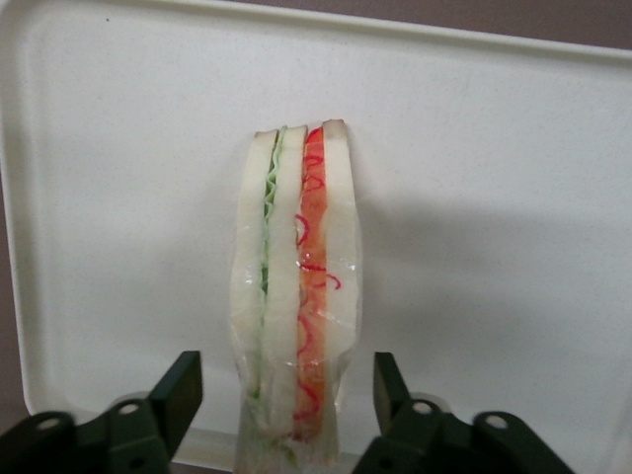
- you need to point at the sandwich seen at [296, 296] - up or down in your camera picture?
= up
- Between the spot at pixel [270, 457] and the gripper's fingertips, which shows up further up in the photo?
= the gripper's fingertips
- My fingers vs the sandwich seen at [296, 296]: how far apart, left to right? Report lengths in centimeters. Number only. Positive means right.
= 0.4
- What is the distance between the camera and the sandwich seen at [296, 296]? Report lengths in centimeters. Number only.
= 14.4
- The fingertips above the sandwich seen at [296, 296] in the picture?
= no
